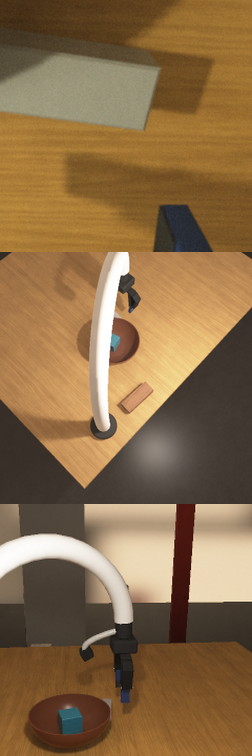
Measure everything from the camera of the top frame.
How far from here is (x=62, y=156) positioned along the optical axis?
0.176m

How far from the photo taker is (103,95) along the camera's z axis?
0.446ft

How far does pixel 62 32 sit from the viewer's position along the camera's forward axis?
0.154 metres

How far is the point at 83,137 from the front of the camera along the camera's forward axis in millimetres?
174

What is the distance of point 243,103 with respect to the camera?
17.8 cm
